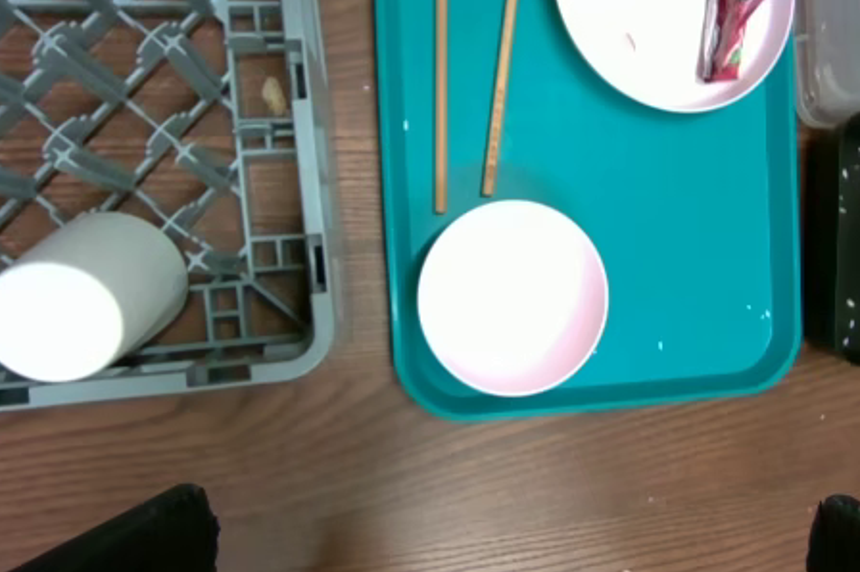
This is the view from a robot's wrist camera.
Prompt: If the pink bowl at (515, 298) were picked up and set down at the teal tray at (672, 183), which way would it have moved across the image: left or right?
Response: right

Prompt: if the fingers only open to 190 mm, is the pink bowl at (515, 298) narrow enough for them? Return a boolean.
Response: true

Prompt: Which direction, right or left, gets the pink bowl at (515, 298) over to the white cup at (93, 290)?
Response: left

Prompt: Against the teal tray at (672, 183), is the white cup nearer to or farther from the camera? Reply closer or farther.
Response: closer

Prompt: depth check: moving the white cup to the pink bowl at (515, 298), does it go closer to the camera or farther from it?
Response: farther

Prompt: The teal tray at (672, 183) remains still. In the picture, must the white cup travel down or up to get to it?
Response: up

